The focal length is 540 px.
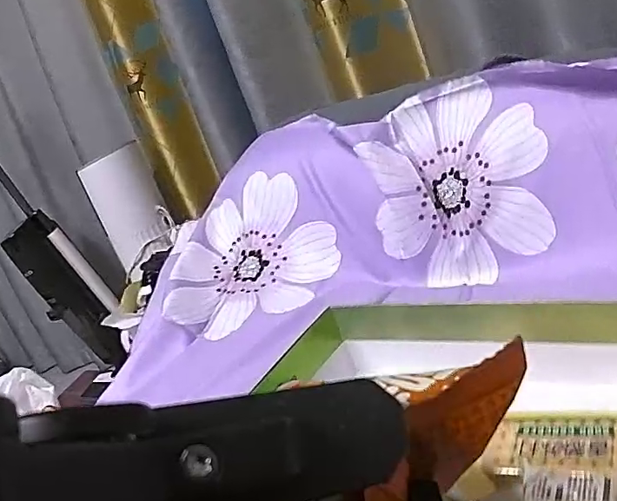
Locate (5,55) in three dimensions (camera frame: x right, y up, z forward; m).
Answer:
(-0.920, 0.644, 1.373)

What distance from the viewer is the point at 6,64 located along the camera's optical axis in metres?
1.388

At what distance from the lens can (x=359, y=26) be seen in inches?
37.49

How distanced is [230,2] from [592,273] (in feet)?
2.901

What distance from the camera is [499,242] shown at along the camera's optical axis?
54.8 cm

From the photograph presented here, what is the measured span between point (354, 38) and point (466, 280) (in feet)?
1.935

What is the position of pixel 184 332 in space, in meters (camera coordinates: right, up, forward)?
(-0.152, -0.096, 0.634)

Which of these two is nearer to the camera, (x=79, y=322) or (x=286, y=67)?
(x=286, y=67)

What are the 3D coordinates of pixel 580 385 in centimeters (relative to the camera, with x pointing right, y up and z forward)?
(19.0, -8.9, 33.1)

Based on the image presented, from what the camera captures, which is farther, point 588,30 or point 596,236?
point 588,30

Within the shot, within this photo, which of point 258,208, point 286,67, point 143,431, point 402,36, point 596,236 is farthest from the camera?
point 286,67

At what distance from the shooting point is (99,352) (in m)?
1.432

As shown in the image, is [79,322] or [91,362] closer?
[79,322]

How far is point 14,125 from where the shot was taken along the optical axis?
148.0 cm

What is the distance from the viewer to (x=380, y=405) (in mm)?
85

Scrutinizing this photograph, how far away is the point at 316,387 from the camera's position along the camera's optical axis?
0.084 metres

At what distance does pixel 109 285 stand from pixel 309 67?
907mm

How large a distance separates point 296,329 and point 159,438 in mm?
501

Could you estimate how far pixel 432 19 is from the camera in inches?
36.80

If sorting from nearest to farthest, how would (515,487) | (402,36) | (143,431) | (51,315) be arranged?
(143,431), (515,487), (402,36), (51,315)

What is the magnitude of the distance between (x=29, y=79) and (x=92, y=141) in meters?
0.311

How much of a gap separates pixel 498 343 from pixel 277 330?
0.273 meters

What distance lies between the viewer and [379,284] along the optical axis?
0.628 meters
